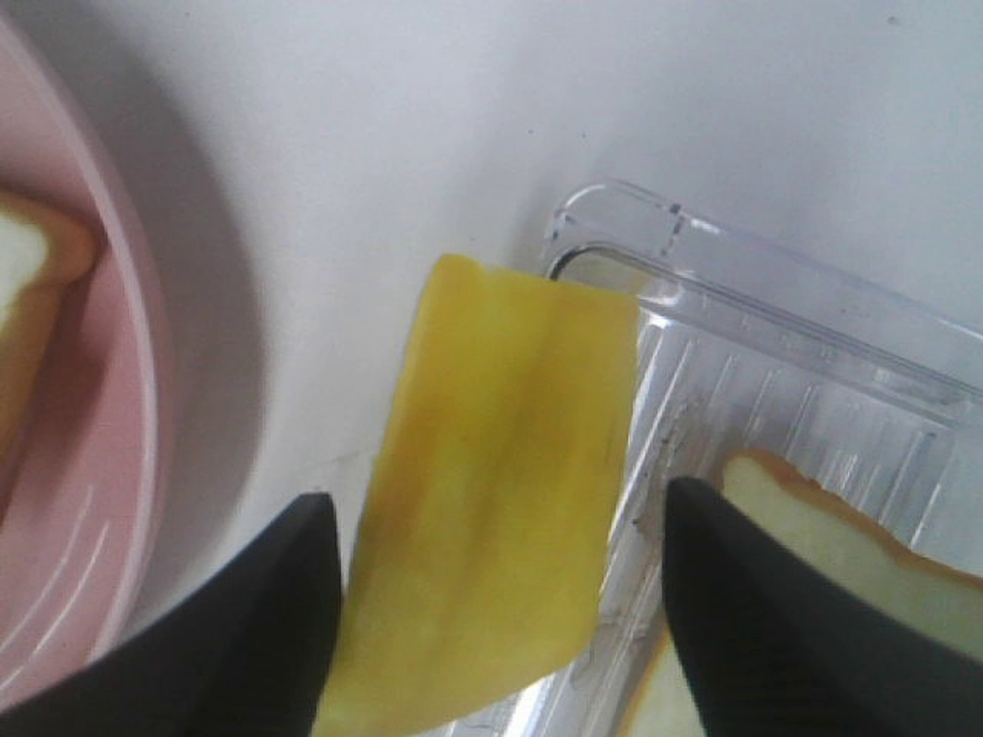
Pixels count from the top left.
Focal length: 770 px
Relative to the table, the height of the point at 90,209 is 1.9 cm.
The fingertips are 6.6 cm off the table.
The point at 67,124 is 2.4 cm above the table.
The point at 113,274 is 1.7 cm above the table.
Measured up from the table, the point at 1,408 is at 2.7 cm.
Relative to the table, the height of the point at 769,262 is 0.0 cm.
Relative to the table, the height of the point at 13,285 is 2.8 cm.
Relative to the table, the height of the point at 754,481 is 2.0 cm.
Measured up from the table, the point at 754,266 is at 0.0 cm.
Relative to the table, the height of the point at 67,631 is 1.6 cm.
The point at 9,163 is 1.6 cm above the table.
